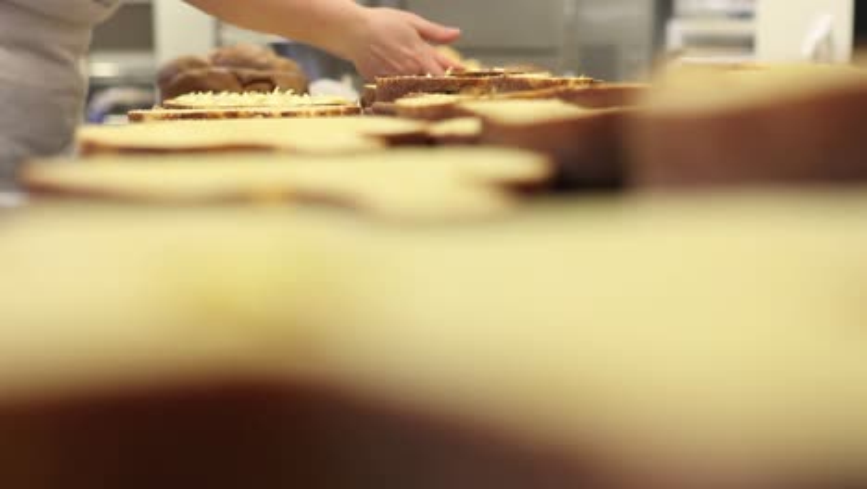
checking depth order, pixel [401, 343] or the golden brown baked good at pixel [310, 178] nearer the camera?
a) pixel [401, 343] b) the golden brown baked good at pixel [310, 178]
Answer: a
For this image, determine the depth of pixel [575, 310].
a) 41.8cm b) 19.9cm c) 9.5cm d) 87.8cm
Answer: d
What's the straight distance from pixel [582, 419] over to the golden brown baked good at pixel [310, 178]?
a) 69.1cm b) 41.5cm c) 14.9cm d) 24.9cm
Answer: d
